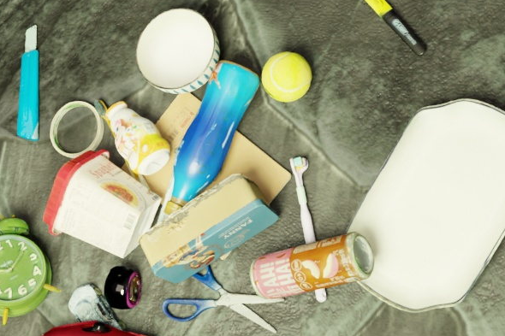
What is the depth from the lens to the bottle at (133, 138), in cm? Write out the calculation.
Opposite edges: (112, 104), (159, 170)
True size across the view: about 11.3 cm
Apparent size = sqrt((159 - 112)^2 + (170 - 104)^2) = 81 px
Focal length: about 790 px
Distance = focal length * true size / apparent size = 790 * 11.3 / 81 = 110.2 cm
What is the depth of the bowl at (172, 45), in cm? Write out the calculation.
Opposite edges: (177, 8), (177, 94)
True size across the view: about 11.9 cm
Apparent size = 94 - 8 = 86 px
Distance = focal length * true size / apparent size = 790 * 11.9 / 86 = 109.3 cm
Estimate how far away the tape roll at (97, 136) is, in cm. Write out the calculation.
Opposite edges: (75, 100), (75, 158)
True size across the view: about 8.6 cm
Apparent size = 158 - 100 = 58 px
Distance = focal length * true size / apparent size = 790 * 8.6 / 58 = 117.1 cm
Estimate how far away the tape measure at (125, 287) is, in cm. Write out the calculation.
Opposite edges: (122, 266), (122, 309)
True size across the view: about 5.9 cm
Apparent size = 309 - 266 = 43 px
Distance = focal length * true size / apparent size = 790 * 5.9 / 43 = 108.4 cm
